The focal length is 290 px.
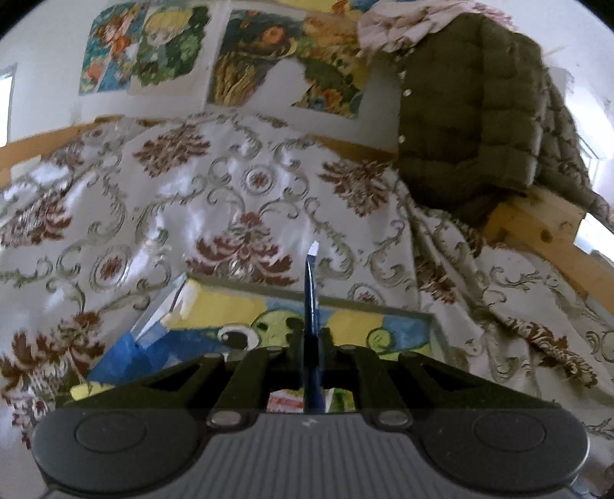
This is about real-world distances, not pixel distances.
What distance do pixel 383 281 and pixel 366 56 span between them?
73.6 cm

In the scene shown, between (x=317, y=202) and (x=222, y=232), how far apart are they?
185 millimetres

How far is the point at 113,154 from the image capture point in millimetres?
447

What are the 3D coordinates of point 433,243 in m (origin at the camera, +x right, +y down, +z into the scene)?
(0.236, -0.044, 0.514)

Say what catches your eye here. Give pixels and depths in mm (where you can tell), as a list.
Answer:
- olive quilted jacket [472, 127]: 534 mm
- open cartoon-printed box [238, 311]: 350 mm
- thin dark blue sachet [312, 292]
- wooden bed rail [545, 246]: 408 mm

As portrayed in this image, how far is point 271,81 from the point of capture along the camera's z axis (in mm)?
802

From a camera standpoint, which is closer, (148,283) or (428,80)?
(148,283)

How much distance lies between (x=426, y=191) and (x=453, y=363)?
49.9 centimetres

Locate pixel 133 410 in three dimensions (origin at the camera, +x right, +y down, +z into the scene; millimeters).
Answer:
(-44, 36, 54)

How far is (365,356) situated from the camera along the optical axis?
96 millimetres

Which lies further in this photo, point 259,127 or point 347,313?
point 259,127

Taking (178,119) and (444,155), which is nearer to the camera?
(178,119)

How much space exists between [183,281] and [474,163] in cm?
62.4

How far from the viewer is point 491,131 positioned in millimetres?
483

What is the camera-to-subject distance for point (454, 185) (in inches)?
23.64

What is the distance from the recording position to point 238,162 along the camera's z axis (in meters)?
0.507

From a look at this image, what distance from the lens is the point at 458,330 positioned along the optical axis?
342 mm

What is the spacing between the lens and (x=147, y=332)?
10.60 inches
